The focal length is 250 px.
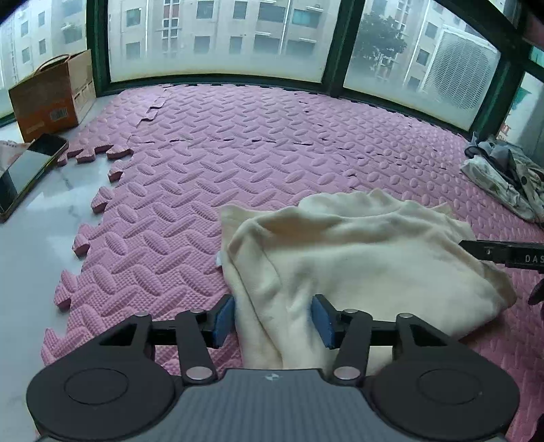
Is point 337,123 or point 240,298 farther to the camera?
point 337,123

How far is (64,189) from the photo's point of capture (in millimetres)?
238

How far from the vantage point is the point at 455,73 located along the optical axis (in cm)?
51.1

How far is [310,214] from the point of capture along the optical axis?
0.196 meters

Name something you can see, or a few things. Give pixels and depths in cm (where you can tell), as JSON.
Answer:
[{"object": "cream fleece garment", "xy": [357, 252], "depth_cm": 18.3}, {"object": "phone", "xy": [27, 170]}, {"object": "brown cardboard box", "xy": [51, 95]}, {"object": "pink foam mat", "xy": [211, 177], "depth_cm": 26.5}]

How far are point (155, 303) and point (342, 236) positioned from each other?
15.1cm

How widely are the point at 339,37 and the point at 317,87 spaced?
0.154 m

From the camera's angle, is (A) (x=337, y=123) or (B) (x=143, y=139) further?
(A) (x=337, y=123)

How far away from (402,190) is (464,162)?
0.304 meters

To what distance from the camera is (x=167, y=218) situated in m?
0.218

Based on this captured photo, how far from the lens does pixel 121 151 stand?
0.285 meters

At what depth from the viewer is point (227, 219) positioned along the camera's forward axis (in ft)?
0.657

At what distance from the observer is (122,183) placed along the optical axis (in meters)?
0.242

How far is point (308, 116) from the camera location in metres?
0.419

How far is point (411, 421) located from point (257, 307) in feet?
0.390

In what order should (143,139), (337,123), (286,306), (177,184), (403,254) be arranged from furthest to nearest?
(337,123) > (143,139) > (177,184) > (403,254) > (286,306)

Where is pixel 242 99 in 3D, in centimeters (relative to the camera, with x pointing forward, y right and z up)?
(42.8, -5.9, 26.7)

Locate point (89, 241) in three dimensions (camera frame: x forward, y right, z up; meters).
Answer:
(0.187, -0.169, -0.002)
